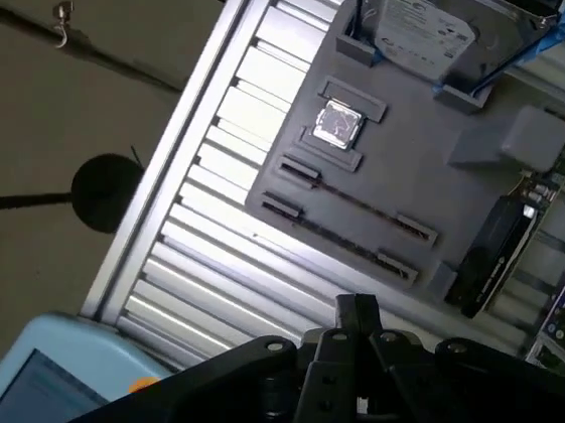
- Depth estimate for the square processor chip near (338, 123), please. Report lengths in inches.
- Its depth is about 13.2 in.
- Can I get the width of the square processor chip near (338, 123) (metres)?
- I'd estimate 0.036 m.
